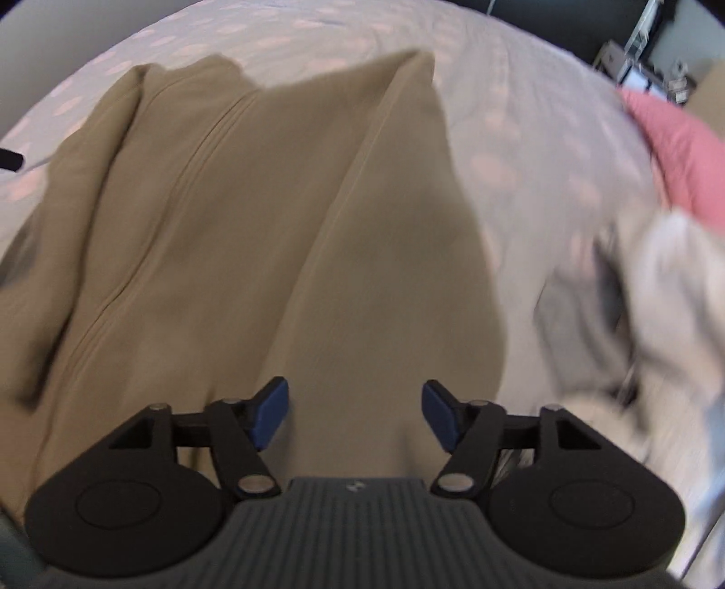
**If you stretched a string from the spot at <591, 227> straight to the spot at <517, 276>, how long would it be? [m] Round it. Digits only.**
0.21

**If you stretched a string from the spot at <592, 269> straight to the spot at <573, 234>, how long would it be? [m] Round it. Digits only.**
0.06

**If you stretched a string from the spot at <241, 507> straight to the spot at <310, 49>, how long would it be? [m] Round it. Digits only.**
0.73

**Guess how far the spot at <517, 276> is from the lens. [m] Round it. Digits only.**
0.35

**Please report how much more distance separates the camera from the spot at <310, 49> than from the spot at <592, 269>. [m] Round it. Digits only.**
0.15

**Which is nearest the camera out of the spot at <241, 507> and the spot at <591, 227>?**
spot at <241, 507>

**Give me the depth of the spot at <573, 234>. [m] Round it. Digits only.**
0.41

